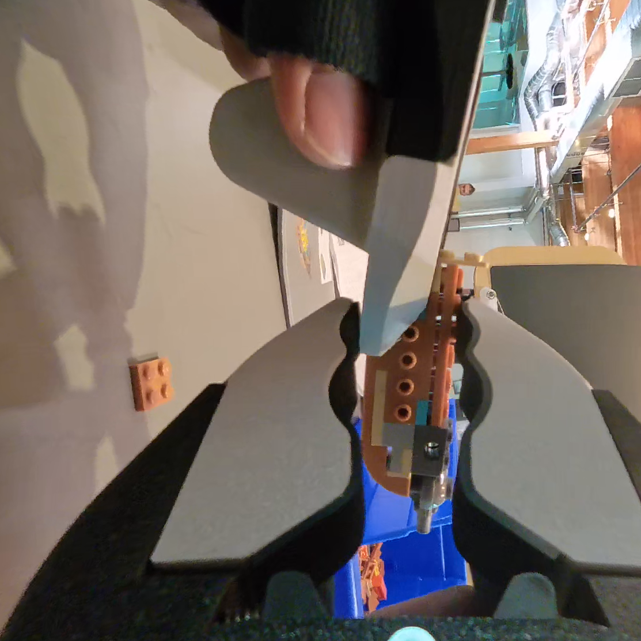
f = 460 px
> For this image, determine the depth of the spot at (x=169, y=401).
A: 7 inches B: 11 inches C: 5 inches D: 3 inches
A
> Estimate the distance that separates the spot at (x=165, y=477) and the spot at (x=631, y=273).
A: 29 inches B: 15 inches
A
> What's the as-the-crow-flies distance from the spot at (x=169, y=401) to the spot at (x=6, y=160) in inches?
4 inches.
